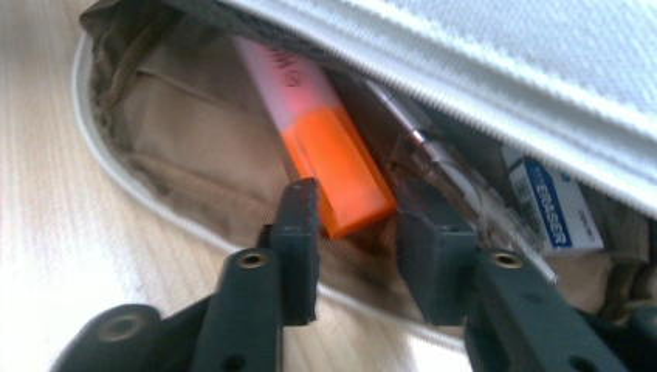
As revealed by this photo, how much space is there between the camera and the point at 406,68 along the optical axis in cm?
6.8

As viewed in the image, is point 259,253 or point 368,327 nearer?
point 259,253

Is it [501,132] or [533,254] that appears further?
[533,254]

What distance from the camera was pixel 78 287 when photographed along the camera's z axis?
4.43 inches

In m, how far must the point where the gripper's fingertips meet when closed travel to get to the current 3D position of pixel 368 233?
0.009

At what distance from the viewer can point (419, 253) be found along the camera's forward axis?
0.079 meters

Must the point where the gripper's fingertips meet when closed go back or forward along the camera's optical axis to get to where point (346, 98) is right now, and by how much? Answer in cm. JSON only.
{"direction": "forward", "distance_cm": 2.3}

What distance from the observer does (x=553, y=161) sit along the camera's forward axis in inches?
2.45

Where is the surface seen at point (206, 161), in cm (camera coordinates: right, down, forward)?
(-4.5, -0.9, 12.5)

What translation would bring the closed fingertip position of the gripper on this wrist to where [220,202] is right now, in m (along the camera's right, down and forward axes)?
(-0.046, -0.003, 0.005)

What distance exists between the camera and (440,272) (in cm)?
7.3

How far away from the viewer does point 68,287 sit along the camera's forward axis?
0.369ft

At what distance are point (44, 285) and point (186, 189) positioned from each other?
0.185ft

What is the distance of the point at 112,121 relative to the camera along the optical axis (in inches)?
5.05

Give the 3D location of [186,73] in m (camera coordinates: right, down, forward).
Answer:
(-0.057, -0.046, 0.135)

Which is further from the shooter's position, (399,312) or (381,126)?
(381,126)

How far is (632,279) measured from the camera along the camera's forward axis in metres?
0.108

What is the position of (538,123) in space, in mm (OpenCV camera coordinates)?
(38, -12, 61)

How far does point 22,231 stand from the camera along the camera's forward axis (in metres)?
0.119

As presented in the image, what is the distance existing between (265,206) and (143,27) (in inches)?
3.72

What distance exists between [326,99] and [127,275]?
0.090 m

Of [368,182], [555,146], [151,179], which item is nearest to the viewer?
[555,146]

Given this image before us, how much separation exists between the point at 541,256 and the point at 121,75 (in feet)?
0.543

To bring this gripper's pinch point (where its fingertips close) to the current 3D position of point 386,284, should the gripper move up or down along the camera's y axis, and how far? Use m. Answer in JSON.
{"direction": "down", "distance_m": 0.024}

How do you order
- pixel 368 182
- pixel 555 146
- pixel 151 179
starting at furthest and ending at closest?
pixel 151 179
pixel 368 182
pixel 555 146

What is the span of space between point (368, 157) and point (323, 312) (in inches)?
2.15

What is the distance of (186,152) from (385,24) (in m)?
0.090
